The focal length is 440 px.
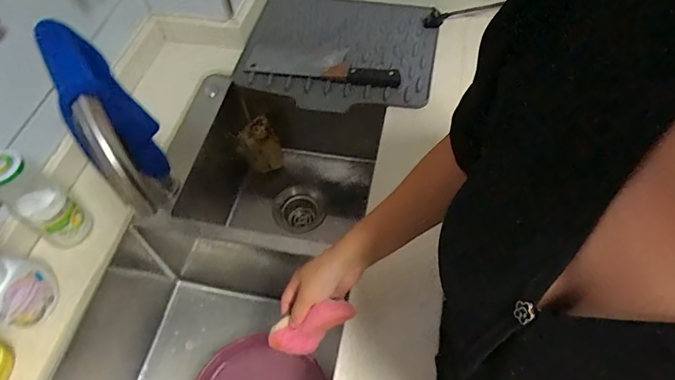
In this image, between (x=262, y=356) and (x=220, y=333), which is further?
(x=220, y=333)

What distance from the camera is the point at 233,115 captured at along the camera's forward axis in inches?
31.69

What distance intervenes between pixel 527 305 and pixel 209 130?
0.670 metres

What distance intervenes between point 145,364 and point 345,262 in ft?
1.557

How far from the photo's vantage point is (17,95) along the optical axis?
0.611 metres

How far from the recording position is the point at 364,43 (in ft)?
2.774

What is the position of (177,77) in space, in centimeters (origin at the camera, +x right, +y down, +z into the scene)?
(-33.3, -23.4, 91.1)

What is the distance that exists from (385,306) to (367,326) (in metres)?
0.033

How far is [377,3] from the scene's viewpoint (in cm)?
89.9

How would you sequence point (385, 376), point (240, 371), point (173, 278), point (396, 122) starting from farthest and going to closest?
1. point (173, 278)
2. point (396, 122)
3. point (240, 371)
4. point (385, 376)

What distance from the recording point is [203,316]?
80.7 centimetres

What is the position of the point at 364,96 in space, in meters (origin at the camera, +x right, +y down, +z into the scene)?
(0.047, -0.166, 0.776)

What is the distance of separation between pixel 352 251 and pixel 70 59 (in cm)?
34.5

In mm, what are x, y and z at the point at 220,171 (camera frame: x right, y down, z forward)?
(-235, -38, 884)

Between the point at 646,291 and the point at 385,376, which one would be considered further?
the point at 385,376

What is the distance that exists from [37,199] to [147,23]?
40.3 cm

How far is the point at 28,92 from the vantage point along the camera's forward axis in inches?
24.25

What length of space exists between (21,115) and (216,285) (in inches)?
16.18

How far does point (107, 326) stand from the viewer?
2.506ft

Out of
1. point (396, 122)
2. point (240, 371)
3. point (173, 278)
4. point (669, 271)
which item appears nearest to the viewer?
point (669, 271)

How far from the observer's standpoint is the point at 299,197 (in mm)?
932

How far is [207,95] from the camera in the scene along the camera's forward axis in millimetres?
808

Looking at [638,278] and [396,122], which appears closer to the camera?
[638,278]
